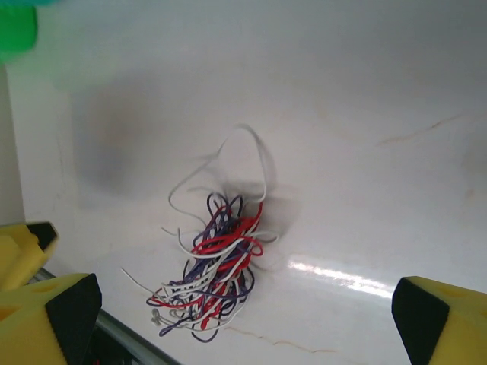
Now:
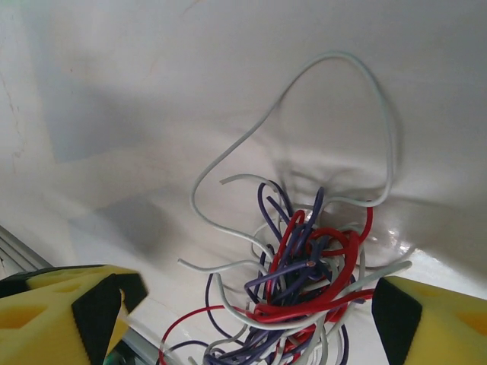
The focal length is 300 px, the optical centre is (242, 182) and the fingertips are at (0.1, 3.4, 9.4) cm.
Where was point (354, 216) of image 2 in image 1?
[255, 208]
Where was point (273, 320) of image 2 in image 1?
[205, 253]
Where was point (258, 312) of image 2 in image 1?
[198, 249]
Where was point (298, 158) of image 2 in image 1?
[229, 179]
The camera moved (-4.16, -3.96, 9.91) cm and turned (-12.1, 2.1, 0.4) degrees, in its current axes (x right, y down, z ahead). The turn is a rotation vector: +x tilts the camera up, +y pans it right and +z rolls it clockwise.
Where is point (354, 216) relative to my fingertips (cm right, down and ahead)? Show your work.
In image 1: (255, 208)
Lens distortion: small
Corrected for the turn = (255, 208) rotated by (12.1, -2.1, -0.4) degrees = (244, 144)
Parallax in x = 244 - 354 = -110 px
Pixels from centre = 244 - 242 = 2 px
Depth = (focal length * move right - pixels from centre * move ahead) / parallax = (300 * (-4.16) - 2 * 9.91) / (-110) = (-1248 - 19.82) / (-110) = -1267.82 / (-110) = 11.5 cm
Right of the camera = (x - centre x) * depth / focal length = (354 - 242) * 11.5 / 300 = 4.3 cm
Down from the camera = (y - centre y) * depth / focal length = (216 - 182) * 11.5 / 300 = 1.3 cm
Offset = (right, down, depth) - fingertips = (4.3, 1.3, 11.5) - (0.1, 3.4, 9.4) = (4.2, -2.1, 2.1) cm
Between the fingers? no
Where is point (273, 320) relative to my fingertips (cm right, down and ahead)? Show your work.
In image 1: (205, 253)
Lens distortion: small
Corrected for the turn = (205, 253) rotated by (12.1, -2.1, -0.4) degrees = (195, 189)
Parallax in y = 189 - 320 = -131 px
Pixels from centre = 189 - 182 = 7 px
Depth = (focal length * move down - pixels from centre * move ahead) / parallax = (300 * (-3.96) - 7 * 9.91) / (-131) = (-1188 - 69.37) / (-131) = -1257.37 / (-131) = 9.6 cm
Right of the camera = (x - centre x) * depth / focal length = (273 - 242) * 9.6 / 300 = 1.0 cm
Down from the camera = (y - centre y) * depth / focal length = (320 - 182) * 9.6 / 300 = 4.4 cm
Offset = (right, down, depth) - fingertips = (1.0, 4.4, 9.6) - (0.1, 3.4, 9.4) = (0.9, 1.0, 0.2) cm
Between the fingers? maybe
